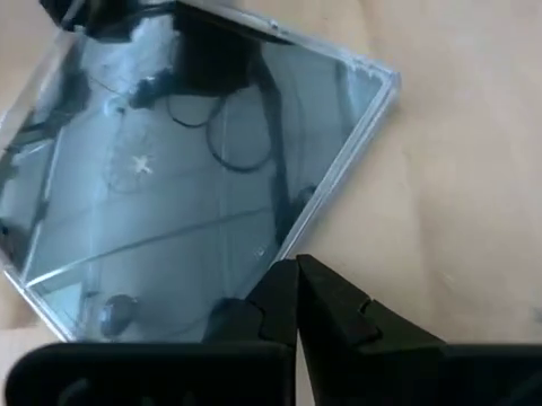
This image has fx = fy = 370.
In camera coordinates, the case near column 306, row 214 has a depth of 12.1 centimeters.
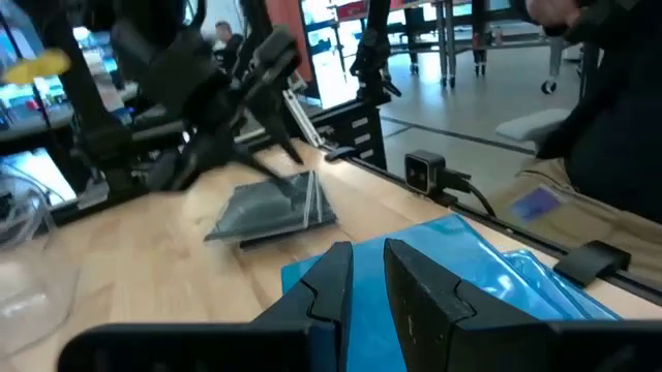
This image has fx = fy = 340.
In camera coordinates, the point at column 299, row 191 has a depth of 44.5 centimeters.
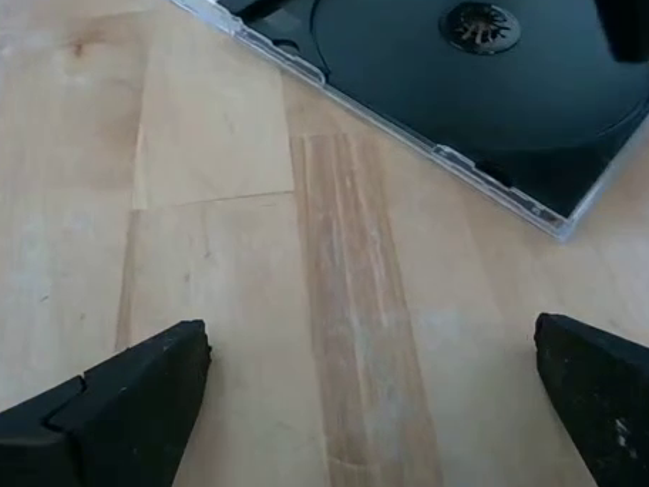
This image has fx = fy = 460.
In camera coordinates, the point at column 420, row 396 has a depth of 11.0 centimeters.
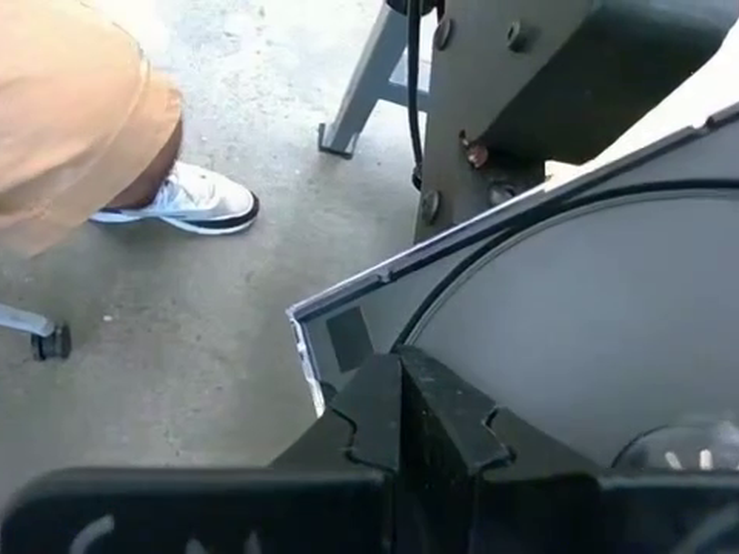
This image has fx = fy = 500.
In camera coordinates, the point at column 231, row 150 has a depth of 79.8 centimeters.
